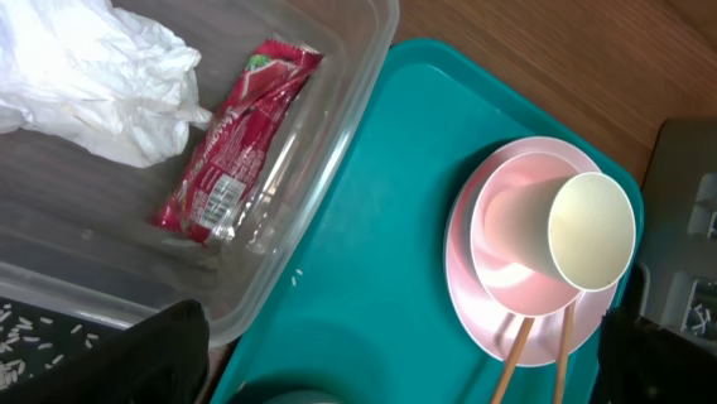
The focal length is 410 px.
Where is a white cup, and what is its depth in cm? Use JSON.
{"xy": [559, 227], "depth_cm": 25.1}
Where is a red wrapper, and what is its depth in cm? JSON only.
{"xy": [203, 206], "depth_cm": 23.8}
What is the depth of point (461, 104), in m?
0.330
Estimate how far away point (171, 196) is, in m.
0.233
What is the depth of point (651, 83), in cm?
43.0
